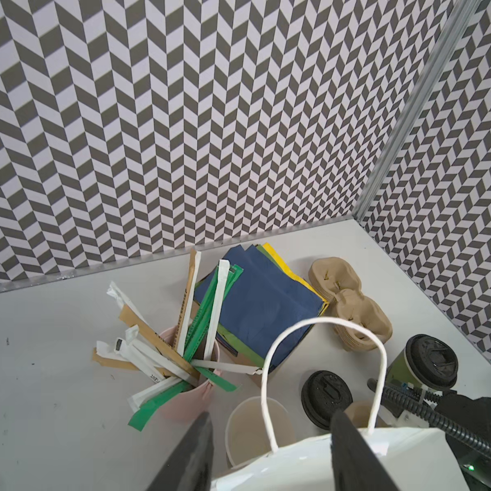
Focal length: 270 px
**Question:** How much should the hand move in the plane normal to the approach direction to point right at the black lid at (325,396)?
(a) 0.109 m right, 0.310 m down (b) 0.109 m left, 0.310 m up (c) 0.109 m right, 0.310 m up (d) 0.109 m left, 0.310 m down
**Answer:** a

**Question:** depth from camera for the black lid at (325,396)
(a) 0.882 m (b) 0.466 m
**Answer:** b

